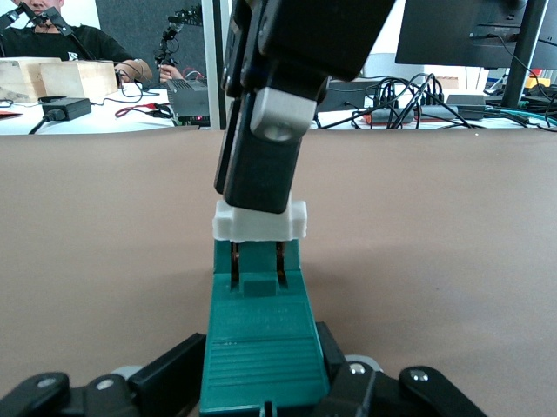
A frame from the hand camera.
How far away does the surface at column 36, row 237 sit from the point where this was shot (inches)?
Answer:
~9.5 inches
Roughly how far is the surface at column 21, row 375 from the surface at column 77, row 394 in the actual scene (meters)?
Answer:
~0.064 meters
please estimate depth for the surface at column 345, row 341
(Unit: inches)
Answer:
~6.4 inches
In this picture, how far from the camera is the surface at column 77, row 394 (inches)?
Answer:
~4.0 inches
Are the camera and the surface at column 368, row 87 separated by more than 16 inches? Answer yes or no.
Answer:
yes
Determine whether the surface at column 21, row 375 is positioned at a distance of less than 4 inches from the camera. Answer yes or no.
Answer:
no
